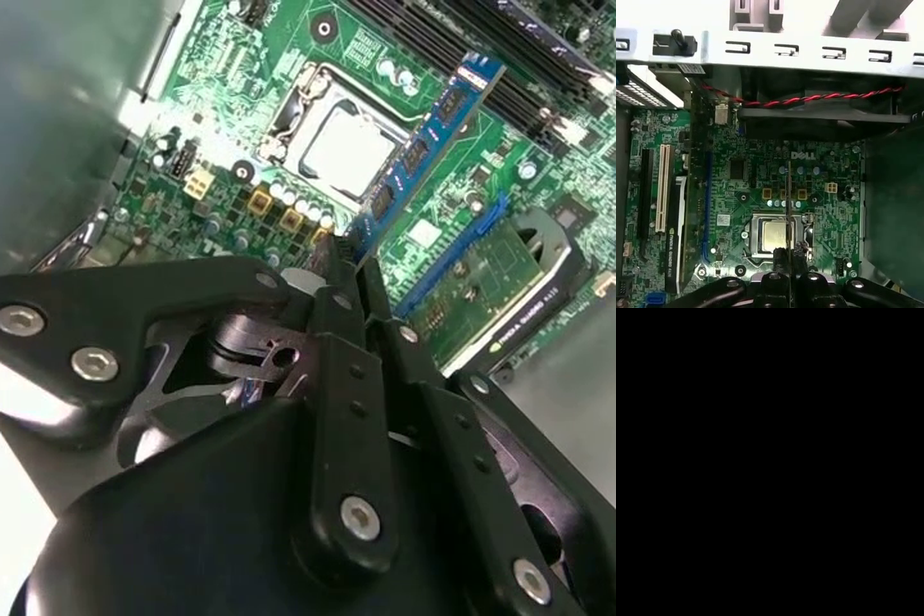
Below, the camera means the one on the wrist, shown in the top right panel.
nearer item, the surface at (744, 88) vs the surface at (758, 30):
The surface at (744, 88).
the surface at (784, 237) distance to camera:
25.8 centimeters.
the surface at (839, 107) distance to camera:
12.9 centimeters.
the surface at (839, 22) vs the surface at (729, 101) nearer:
The surface at (729, 101).
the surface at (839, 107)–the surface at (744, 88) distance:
5.0 centimeters.
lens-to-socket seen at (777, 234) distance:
25.9 centimeters.
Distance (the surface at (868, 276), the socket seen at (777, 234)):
11.5 centimeters.
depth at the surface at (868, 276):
27.5 centimeters.
